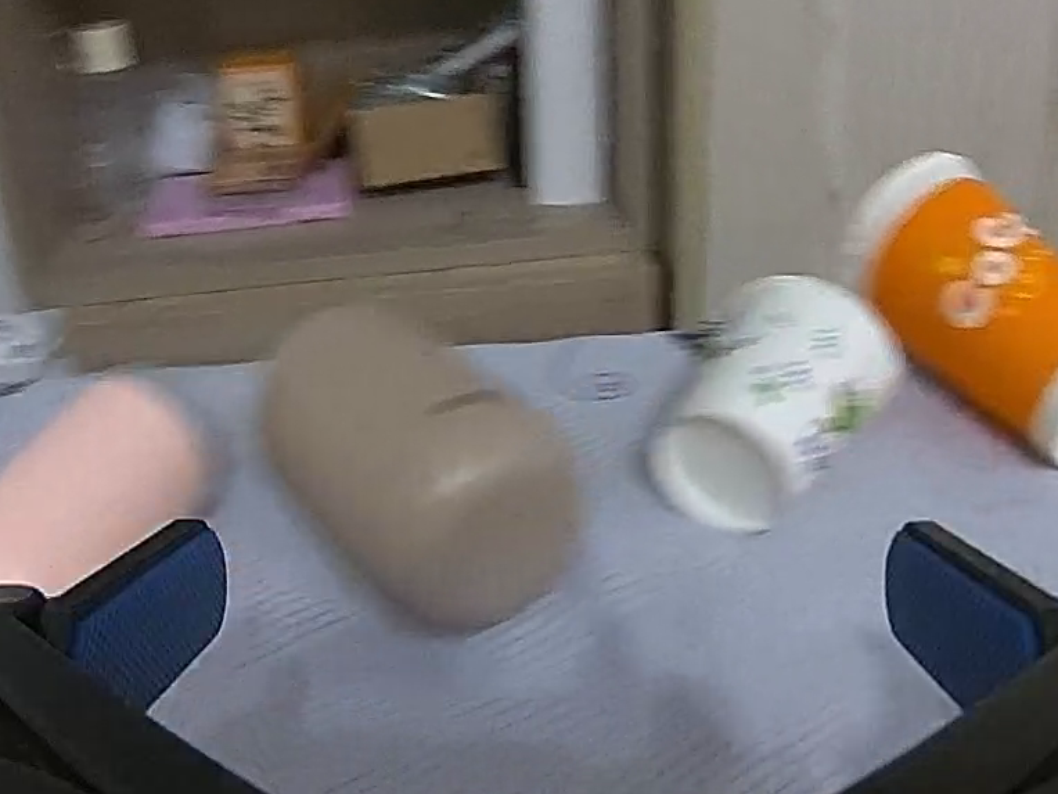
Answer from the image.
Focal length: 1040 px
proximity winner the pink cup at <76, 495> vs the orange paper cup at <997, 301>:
The pink cup.
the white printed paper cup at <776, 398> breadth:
5.8 centimetres.
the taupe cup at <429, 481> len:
12.1 centimetres.
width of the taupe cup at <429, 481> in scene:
7.3 centimetres.
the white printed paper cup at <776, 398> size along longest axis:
10.3 centimetres.
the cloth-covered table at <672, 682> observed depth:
29.7 centimetres.
